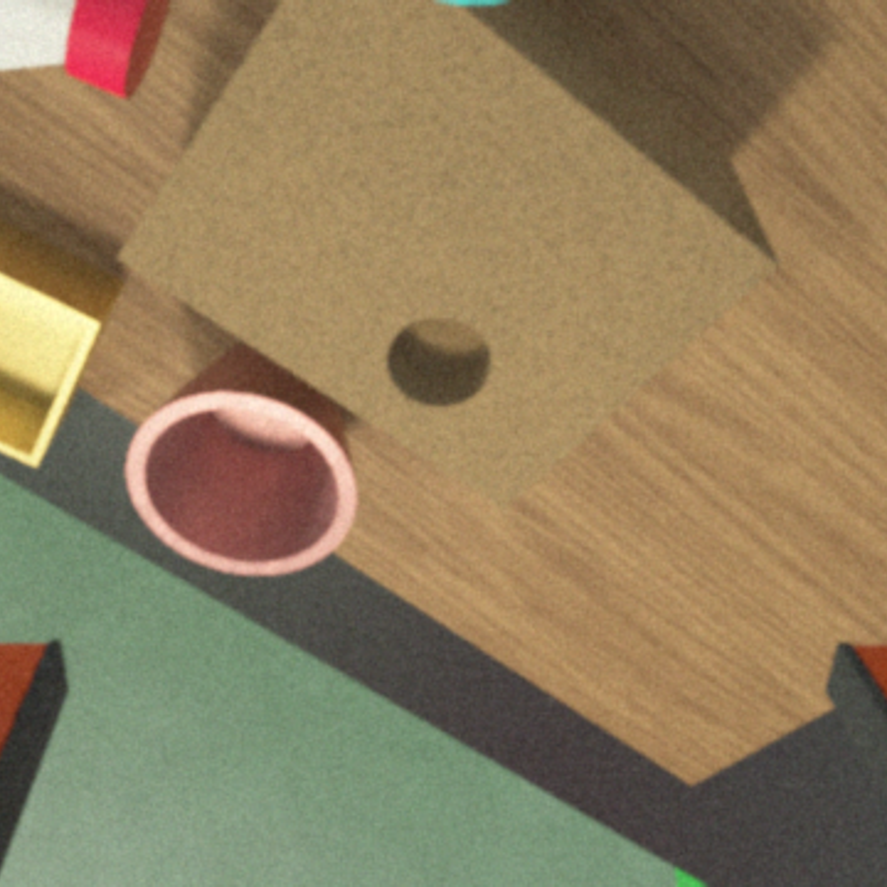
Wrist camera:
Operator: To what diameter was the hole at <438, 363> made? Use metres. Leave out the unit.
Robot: 0.024
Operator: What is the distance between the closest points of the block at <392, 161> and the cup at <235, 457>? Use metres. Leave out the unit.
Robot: 0.016
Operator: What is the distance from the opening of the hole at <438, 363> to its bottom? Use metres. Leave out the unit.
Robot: 0.014
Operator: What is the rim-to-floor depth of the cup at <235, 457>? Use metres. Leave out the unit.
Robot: 0.039
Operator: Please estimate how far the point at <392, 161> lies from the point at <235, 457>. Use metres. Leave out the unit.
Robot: 0.131
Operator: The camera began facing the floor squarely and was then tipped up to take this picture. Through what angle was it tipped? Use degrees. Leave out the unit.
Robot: 36
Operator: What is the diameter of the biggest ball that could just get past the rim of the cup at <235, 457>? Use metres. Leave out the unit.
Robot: 0.053
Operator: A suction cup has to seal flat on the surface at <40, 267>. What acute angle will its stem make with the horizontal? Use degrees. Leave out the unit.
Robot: 0
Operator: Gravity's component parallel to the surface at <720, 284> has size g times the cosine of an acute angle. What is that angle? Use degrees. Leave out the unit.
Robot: 90
